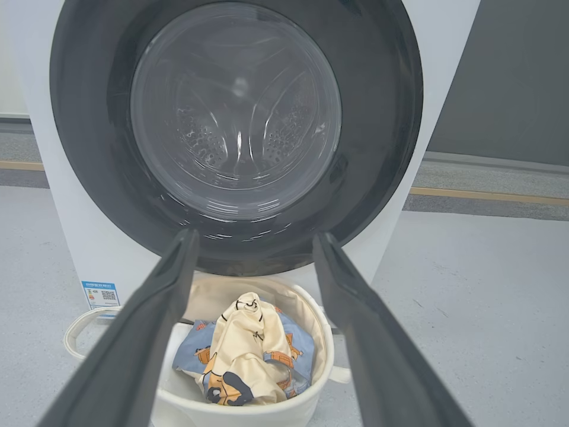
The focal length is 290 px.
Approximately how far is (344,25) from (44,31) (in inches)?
15.00

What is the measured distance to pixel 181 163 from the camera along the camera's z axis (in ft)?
1.549

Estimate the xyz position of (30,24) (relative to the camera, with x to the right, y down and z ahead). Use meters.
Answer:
(-0.329, -0.247, 0.330)

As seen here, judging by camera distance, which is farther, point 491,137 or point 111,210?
point 491,137

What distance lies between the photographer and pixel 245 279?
56.5 cm

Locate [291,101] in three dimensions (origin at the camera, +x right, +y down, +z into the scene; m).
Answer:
(0.011, -0.165, 0.422)

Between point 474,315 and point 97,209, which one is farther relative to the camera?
point 474,315

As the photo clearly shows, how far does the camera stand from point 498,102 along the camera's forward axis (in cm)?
145.4

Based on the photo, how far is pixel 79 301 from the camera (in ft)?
2.245

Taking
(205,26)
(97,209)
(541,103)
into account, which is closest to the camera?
(205,26)

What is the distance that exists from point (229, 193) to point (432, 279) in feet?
2.543

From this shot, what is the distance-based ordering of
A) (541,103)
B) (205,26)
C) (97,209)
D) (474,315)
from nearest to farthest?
1. (205,26)
2. (97,209)
3. (474,315)
4. (541,103)

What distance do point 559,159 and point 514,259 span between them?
41.77 inches

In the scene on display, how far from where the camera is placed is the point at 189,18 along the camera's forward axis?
33.2cm

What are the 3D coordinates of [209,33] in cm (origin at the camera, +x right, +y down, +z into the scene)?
(-9.6, -23.2, 35.7)

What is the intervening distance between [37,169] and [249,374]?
1201 mm

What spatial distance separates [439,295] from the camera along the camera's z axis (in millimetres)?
903

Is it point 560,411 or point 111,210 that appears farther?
point 560,411

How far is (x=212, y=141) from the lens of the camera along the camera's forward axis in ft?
1.516

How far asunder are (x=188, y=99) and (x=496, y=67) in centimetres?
156.4

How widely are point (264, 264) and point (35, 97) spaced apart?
428 mm

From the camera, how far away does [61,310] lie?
25.93 inches

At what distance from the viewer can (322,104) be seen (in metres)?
0.413
